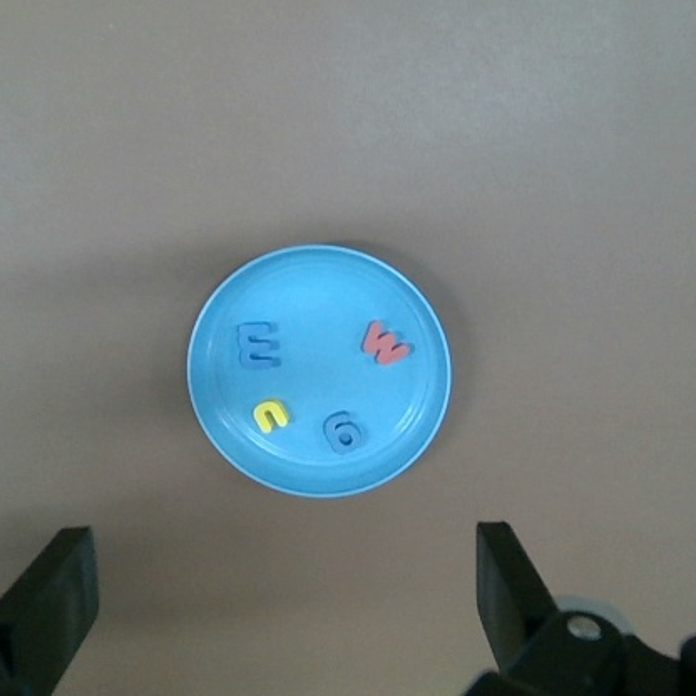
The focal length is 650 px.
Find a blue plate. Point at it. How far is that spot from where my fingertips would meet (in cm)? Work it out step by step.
Where the fingertips would meet: pixel (287, 532), depth ≈ 16.4 cm
Blue plate: pixel (320, 370), depth ≈ 50.3 cm
Ahead = object depth − fingertip depth = 50.3 − 16.4 = 33.9 cm
Right of the fingertips ≈ 0.3 cm
Down from the fingertips ≈ -0.3 cm
Total distance = √(ahead² + right² + down²) = √(33.9² + 0.3² + (-0.3)²) = 33.9 cm
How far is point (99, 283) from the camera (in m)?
0.505
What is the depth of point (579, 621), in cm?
10.5
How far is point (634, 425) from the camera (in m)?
0.500
